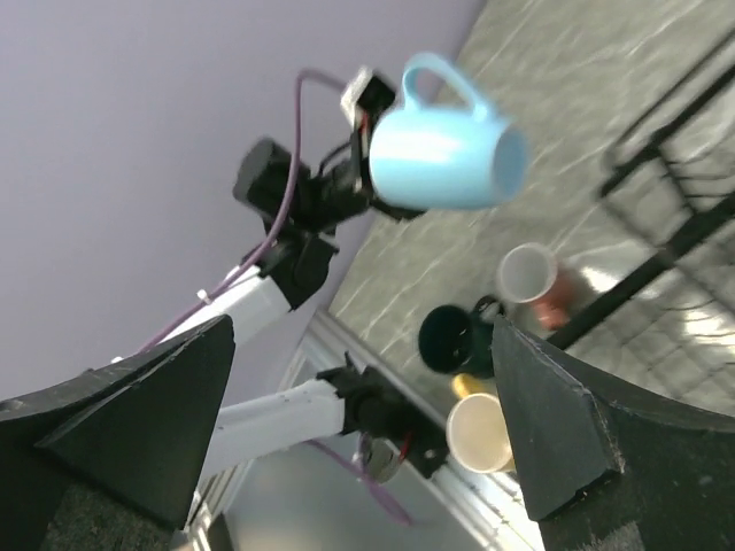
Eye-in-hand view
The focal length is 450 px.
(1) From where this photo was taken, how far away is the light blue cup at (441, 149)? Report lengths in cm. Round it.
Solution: I'd say 32 cm.
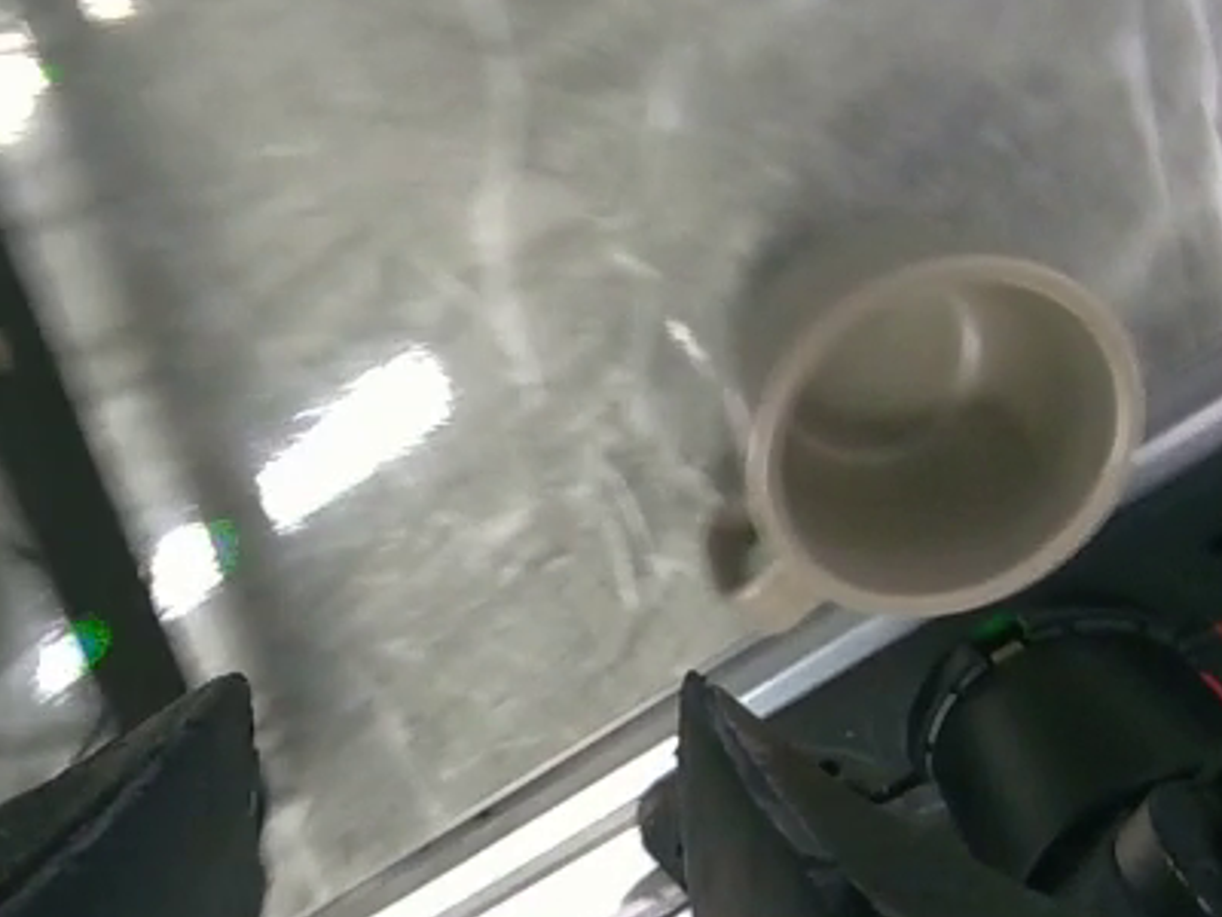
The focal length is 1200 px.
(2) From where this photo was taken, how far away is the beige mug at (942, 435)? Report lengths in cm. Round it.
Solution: I'd say 25 cm.
